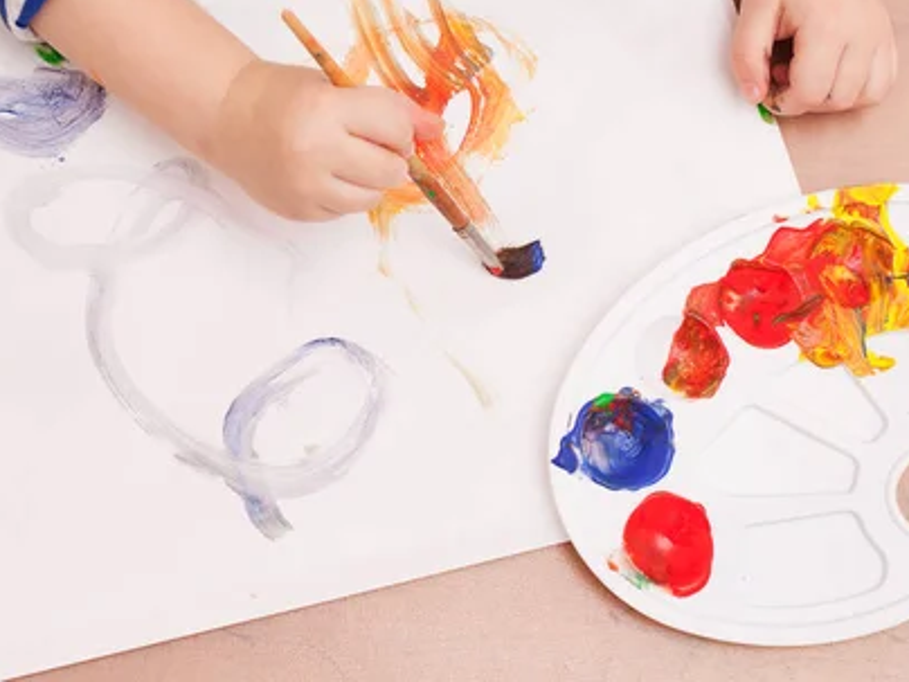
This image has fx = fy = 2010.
Let me know whether pixel 39,408 is farther from the camera than 50 cm.
A. No B. Yes
B

The paintbrush is how far from the camera?
A. 80.8 cm B. 53.9 cm C. 36.0 cm
A

Pixel 57,304 — depth?
A. 57.2 cm B. 82.3 cm C. 118.5 cm D. 39.8 cm
B

What's the depth to pixel 851,73?
A. 17.5 cm B. 37.6 cm C. 80.9 cm D. 174.2 cm
C

So how far away from us is pixel 595,127 in this picture?
A. 367.7 cm B. 174.0 cm C. 777.2 cm D. 82.3 cm
D

What is the Euclidean distance between the paintbrush located at 433,183 and pixel 57,304?
A. 32.7 cm B. 8.0 cm C. 4.0 cm D. 16.2 cm
D

